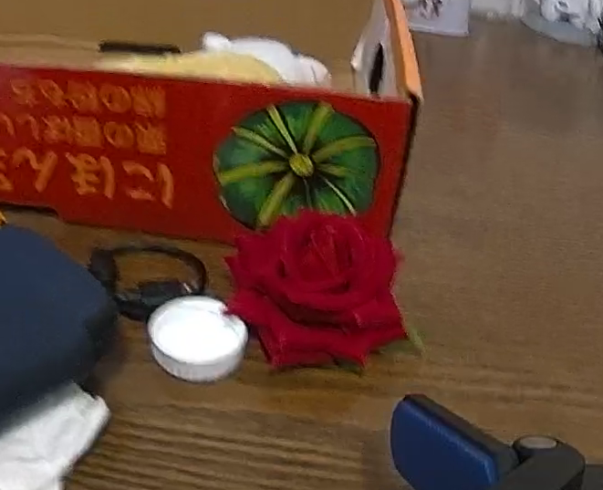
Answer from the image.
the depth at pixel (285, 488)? Roughly 0.175m.
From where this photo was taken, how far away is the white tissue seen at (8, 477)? Roughly 0.151m.
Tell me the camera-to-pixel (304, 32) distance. Roughly 0.434m.
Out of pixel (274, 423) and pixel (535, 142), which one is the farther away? Pixel (535, 142).
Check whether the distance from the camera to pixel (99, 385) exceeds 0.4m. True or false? False.
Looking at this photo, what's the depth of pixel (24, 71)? Roughly 0.224m.
